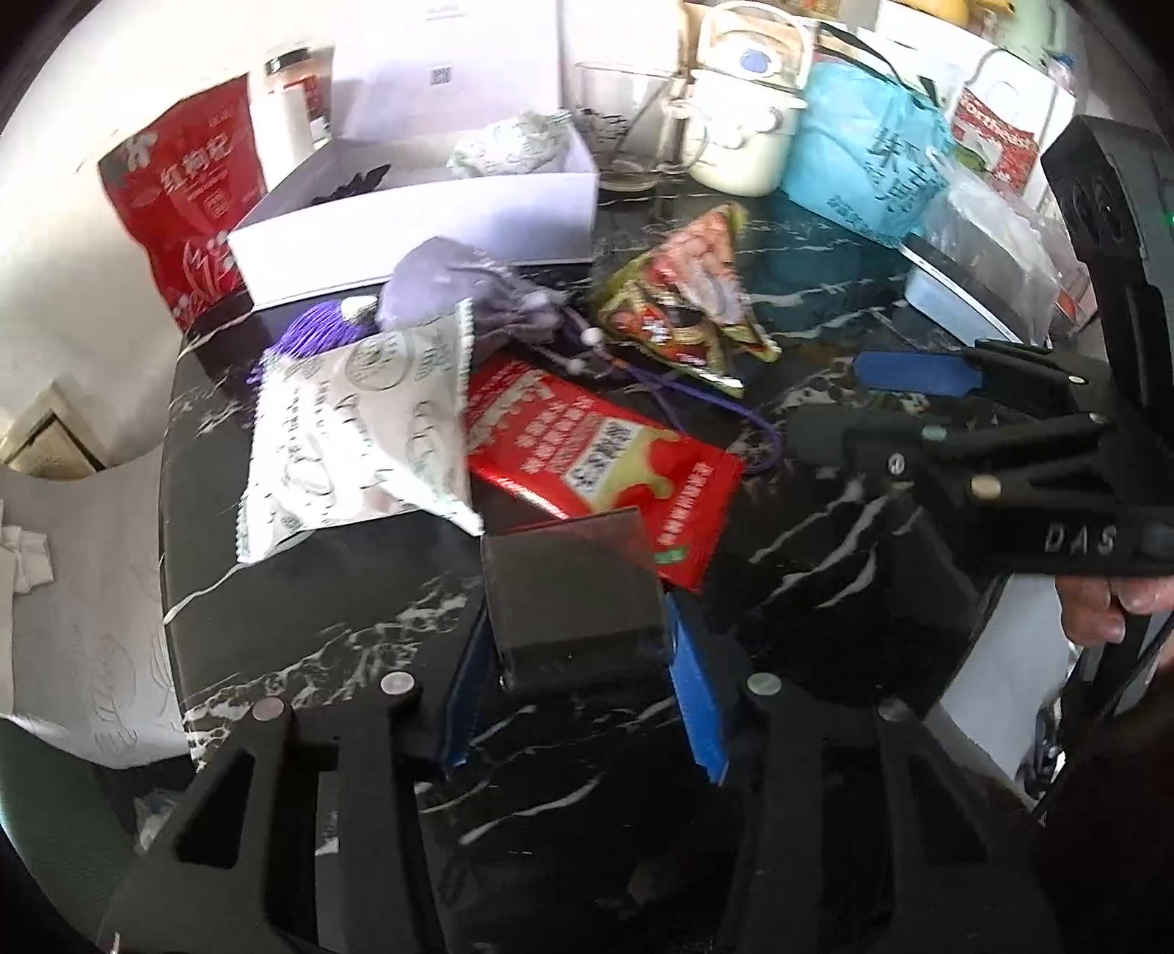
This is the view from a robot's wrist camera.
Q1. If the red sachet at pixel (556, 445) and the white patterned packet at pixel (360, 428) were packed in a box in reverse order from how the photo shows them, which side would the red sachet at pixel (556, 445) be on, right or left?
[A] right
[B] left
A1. B

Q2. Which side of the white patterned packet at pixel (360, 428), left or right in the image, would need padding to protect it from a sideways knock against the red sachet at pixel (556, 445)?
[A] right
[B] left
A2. A

